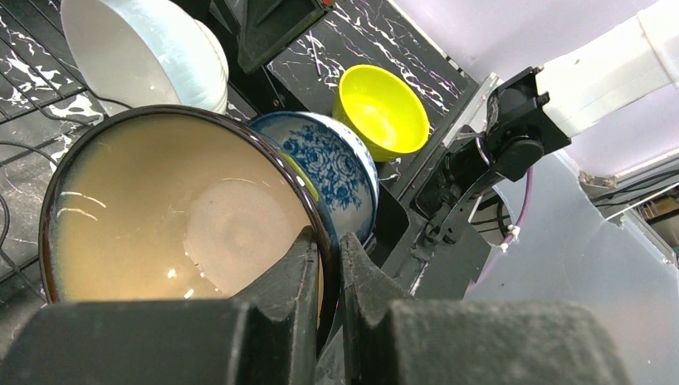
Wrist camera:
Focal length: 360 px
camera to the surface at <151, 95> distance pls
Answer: 27.3 cm.
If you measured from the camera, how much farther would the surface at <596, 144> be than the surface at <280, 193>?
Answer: 47.6 cm.
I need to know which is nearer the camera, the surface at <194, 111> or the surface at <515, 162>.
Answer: The surface at <194, 111>.
